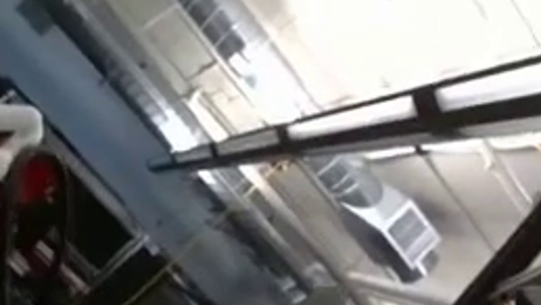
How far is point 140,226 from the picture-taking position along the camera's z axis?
464.1cm

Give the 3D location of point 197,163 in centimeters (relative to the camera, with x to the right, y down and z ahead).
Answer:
(-44.1, 7.7, 436.2)

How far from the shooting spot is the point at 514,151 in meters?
2.91

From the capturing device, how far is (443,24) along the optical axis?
105.65 inches

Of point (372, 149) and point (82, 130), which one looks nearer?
point (372, 149)

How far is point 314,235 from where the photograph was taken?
15.319 feet

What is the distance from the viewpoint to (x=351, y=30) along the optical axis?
3193 millimetres

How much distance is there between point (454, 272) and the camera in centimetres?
404.1

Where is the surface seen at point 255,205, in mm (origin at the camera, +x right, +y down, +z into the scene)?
(-88, 376, 4793)

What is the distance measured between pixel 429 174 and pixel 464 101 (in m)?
1.74

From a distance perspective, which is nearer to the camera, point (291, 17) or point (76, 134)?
point (291, 17)

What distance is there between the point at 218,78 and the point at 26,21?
120.6cm

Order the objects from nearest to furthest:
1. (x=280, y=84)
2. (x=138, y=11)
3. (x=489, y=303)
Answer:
1. (x=489, y=303)
2. (x=280, y=84)
3. (x=138, y=11)

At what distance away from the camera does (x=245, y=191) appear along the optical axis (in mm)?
4847

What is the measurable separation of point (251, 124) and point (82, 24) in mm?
1207

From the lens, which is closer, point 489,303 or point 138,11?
point 489,303

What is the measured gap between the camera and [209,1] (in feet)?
12.52

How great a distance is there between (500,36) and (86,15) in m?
2.77

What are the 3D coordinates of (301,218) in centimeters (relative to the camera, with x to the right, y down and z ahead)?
(22.7, 45.6, 468.1)

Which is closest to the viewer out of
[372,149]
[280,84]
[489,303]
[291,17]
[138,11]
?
[489,303]

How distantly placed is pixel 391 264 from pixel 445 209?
0.64 m

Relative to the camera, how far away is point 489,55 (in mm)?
2585

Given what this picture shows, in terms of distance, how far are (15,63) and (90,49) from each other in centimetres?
44.9
